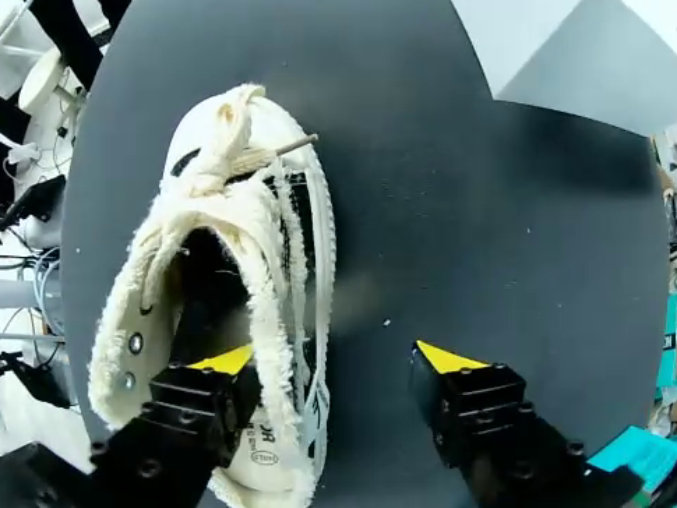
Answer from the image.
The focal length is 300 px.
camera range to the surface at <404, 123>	7.3 inches.
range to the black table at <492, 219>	7.3 inches.
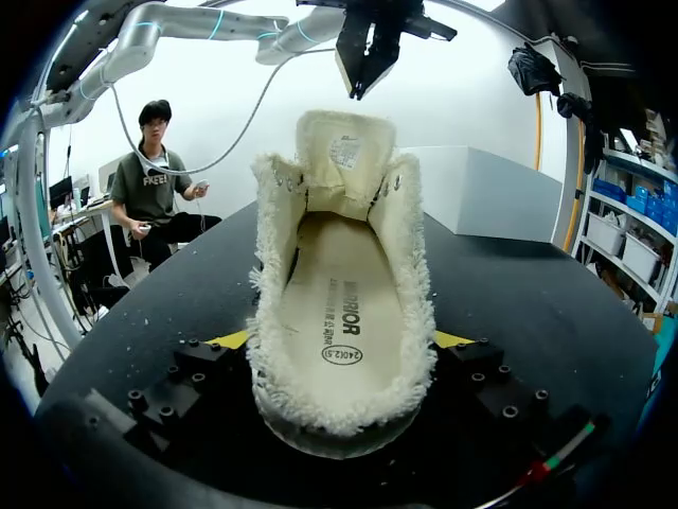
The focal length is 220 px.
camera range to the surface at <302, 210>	7.2 inches.
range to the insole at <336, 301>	5.1 inches.
